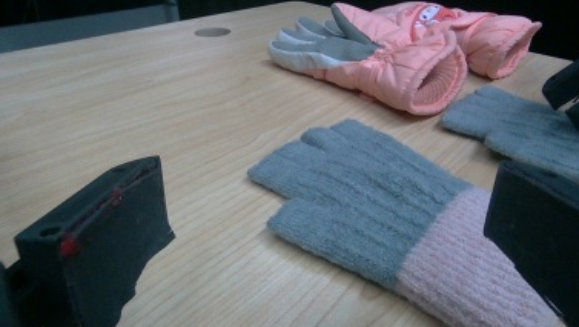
Question: What's the distance between the spot at pixel (x=459, y=175) and the spot at pixel (x=513, y=240)? (in cm) Leave out the unit.
Answer: 14.3

Question: How far away does the spot at pixel (x=513, y=240) sit from the point where this was shot? (in cm) Leave out the unit.
Answer: 7.8

Question: Next: the spot at pixel (x=234, y=49) or the spot at pixel (x=416, y=255), which is closer to the camera?
Answer: spot at pixel (x=416, y=255)

